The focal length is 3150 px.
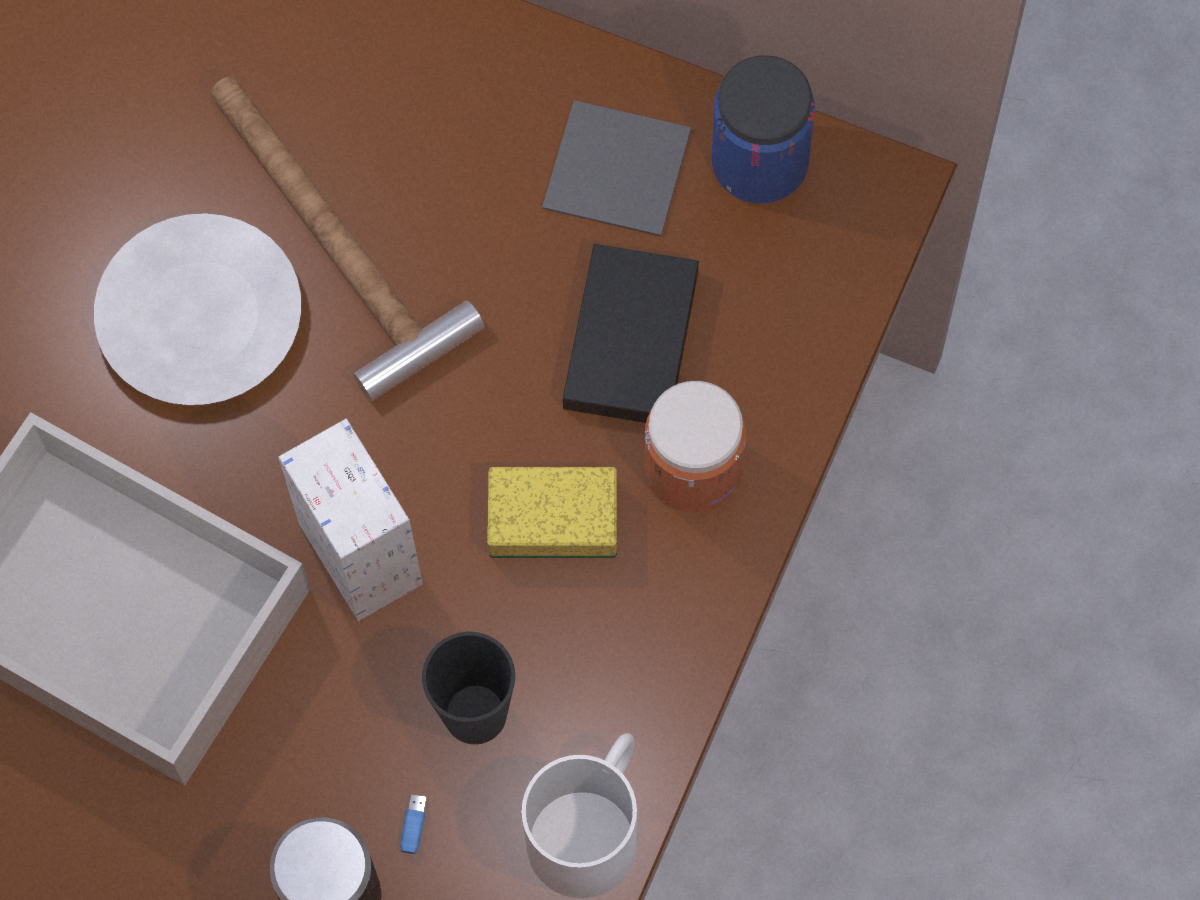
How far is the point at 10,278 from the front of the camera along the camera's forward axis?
8.473ft

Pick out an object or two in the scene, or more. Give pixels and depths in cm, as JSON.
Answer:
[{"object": "plate", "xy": [197, 309], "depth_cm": 256.6}, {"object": "sponge", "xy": [552, 512], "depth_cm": 247.0}]

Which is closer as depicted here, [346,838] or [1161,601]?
[346,838]

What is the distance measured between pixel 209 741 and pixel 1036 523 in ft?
3.41

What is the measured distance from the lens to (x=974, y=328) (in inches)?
127.01

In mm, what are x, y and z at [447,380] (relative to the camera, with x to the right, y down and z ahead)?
(-123, -56, 2546)

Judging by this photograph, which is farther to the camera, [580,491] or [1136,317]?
[1136,317]

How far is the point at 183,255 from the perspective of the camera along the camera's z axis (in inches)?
101.58

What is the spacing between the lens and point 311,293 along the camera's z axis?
2575 millimetres

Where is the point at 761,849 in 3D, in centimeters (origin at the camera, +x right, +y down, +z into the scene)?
(15.6, 38.5, 303.9)

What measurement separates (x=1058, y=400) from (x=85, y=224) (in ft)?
3.54

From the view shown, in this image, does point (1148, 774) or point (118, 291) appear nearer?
point (118, 291)

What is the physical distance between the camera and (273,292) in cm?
256.3

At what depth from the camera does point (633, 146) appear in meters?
2.61

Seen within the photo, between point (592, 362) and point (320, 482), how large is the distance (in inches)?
11.11

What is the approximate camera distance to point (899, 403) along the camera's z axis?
3198 millimetres

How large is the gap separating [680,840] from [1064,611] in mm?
446

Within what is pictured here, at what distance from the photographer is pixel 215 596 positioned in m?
2.48
